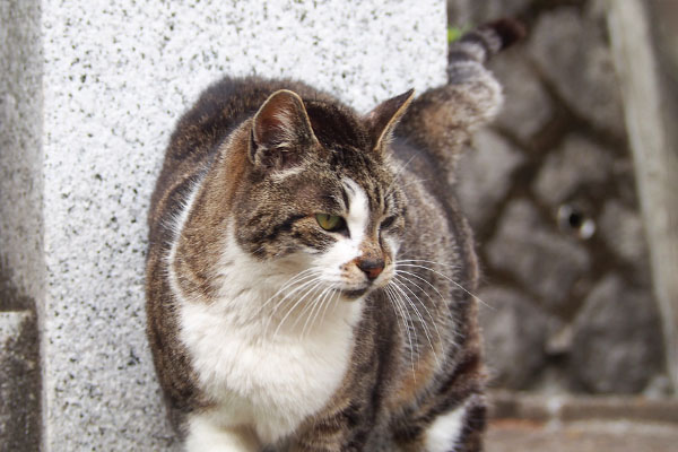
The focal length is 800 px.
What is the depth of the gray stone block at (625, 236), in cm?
469.5
